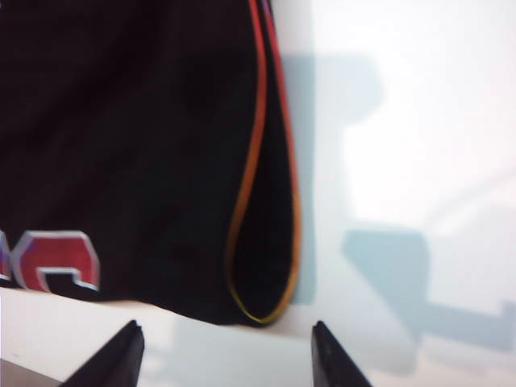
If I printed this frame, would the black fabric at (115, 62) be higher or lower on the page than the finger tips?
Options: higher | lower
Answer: higher
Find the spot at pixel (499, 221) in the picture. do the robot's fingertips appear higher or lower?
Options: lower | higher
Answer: lower
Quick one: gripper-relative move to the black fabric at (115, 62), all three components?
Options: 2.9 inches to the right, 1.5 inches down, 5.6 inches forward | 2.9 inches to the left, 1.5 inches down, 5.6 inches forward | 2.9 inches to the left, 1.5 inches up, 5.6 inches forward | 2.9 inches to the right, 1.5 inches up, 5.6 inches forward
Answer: 2.9 inches to the left, 1.5 inches up, 5.6 inches forward
